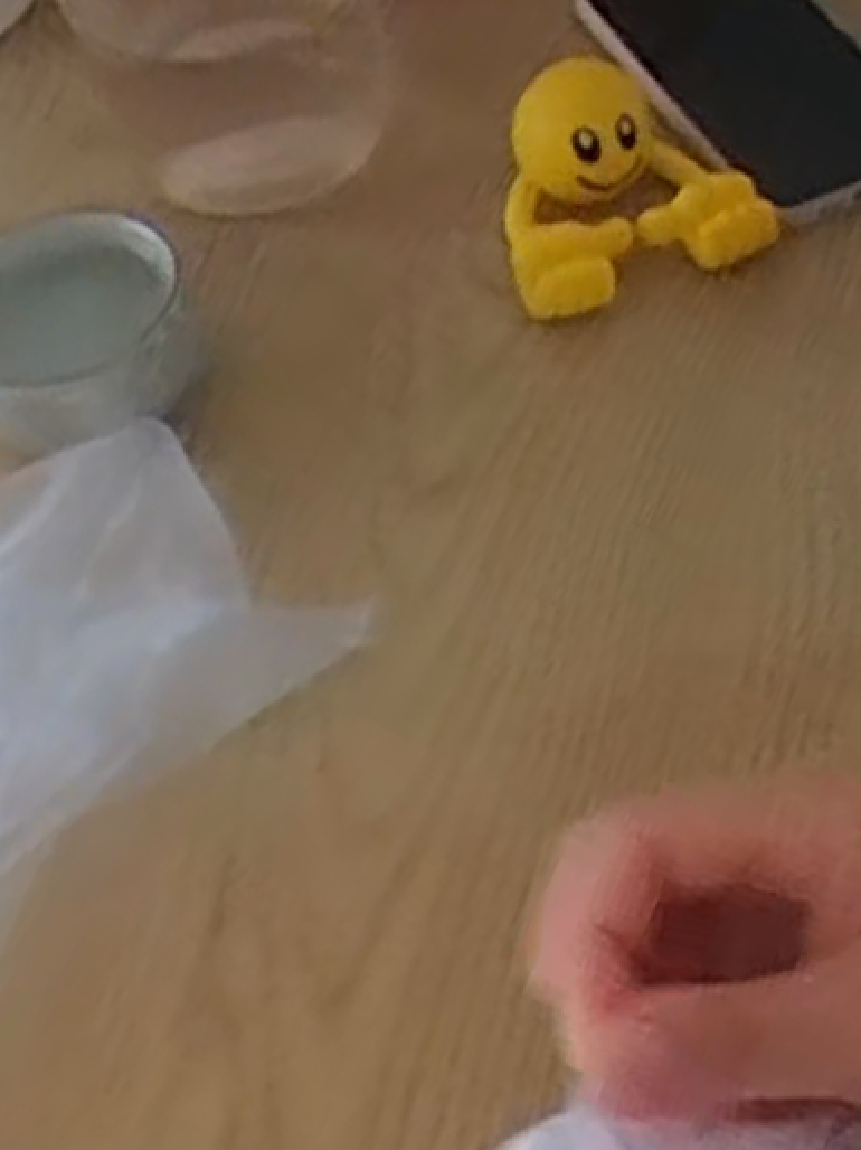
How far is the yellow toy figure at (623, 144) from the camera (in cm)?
58.1
